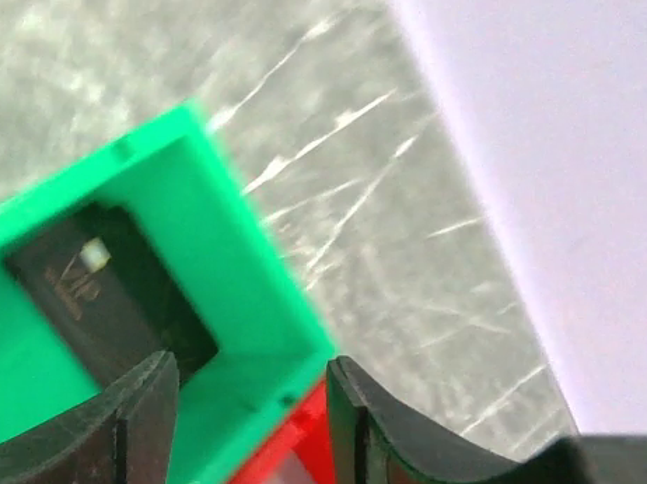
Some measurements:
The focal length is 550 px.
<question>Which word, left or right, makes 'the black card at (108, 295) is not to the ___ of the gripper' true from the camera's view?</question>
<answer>right</answer>
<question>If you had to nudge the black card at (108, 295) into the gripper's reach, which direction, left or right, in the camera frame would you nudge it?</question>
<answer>right</answer>
